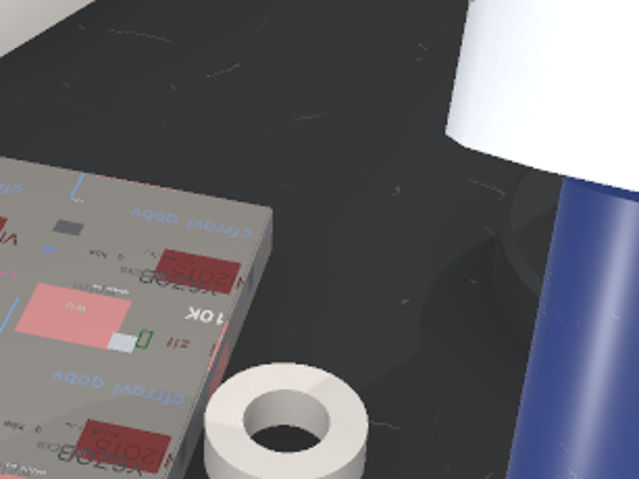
What's the camera's distance to the spot at pixel (73,455) in centimeters?

Around 70.2 cm.

How far is the spot at pixel (140,402) from the book at (63,357) in centimeters?

They're about 3.8 cm apart.

What is the depth value of the book at (63,357) in centimeters?

The camera is 73.9 cm from the book at (63,357).

Tell me how far into the scene the spot at pixel (625,146) sits, measured from the camera. (Unit: centimeters)

24.7 cm or so.

camera to the spot at pixel (436,94) distance pls
(Unit: centimeters)

I'd estimate 91.4 cm.

I'd like the distance from the camera to the spot at pixel (423,438). (Unit: centimeters)

About 74.8 cm from the camera.

